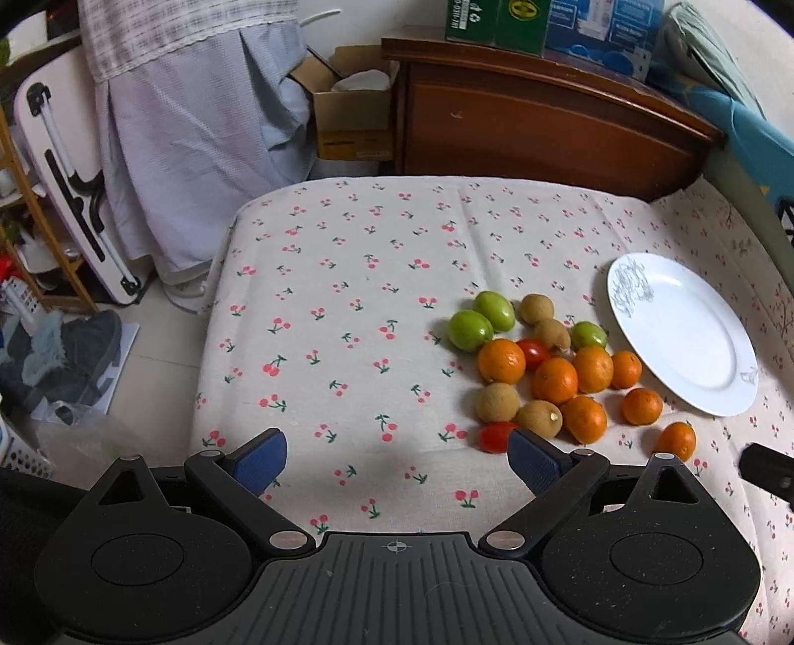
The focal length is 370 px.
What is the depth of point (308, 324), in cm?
27.3
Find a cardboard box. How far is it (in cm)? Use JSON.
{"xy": [354, 122], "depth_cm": 52.2}
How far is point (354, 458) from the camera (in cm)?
21.3
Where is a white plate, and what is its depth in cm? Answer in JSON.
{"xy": [685, 332], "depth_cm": 28.5}
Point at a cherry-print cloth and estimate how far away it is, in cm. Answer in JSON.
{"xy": [343, 281], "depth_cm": 30.2}
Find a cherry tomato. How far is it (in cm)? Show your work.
Position in the image: (495, 435)
Edges: (488, 452), (502, 421)
Span in pixels = √((502 − 488)² + (452 − 421)²) = 34 px
True span ≈ 2.0 cm
Distance from the camera = focal length × true span / span in pixels = 370 × 2.0 / 34 = 21.8 cm
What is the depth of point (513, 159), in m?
0.435
